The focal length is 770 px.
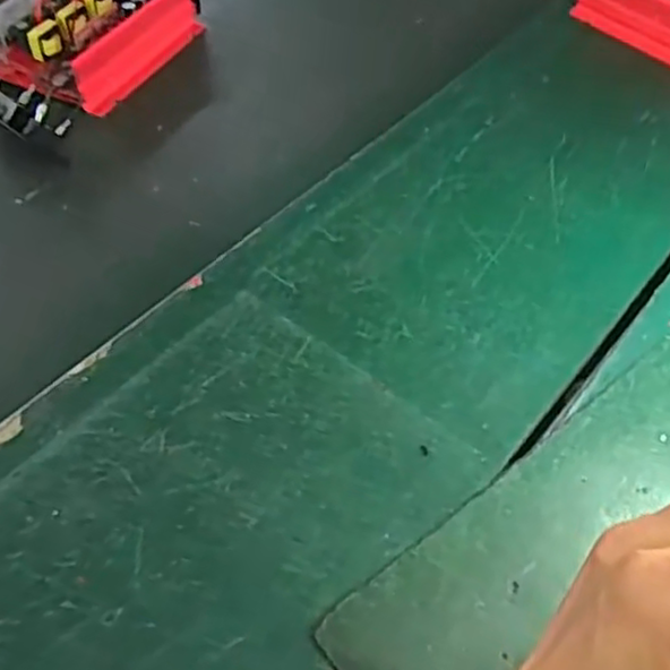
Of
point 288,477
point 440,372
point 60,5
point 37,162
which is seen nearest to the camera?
point 288,477

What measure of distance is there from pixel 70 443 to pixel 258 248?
220mm

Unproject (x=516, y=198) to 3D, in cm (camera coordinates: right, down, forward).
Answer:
(16.6, -12.4, 69.7)

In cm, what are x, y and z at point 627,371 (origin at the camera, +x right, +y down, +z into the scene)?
(22.1, 2.8, 57.8)

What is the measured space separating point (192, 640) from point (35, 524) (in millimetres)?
129

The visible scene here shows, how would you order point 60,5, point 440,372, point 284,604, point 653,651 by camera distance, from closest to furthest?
1. point 653,651
2. point 284,604
3. point 440,372
4. point 60,5

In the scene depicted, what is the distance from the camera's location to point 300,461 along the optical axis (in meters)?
0.53

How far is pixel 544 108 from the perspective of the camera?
782mm

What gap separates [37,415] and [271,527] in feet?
0.62

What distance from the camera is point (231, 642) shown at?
45.5cm

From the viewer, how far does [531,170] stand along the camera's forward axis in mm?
724

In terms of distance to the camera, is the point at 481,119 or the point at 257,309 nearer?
the point at 257,309

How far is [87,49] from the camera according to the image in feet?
2.43

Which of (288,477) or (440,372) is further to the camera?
(440,372)

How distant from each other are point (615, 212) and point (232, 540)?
1.473 ft

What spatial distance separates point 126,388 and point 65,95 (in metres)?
0.34

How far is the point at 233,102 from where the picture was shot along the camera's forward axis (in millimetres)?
730

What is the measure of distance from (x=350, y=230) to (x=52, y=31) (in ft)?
1.26

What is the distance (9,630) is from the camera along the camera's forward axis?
1.498 feet

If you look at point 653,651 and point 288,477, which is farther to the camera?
point 288,477

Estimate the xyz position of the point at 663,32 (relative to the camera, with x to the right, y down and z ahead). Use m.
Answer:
(0.360, -0.331, 0.833)

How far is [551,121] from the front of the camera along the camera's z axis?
30.23 inches

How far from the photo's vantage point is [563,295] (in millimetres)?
619
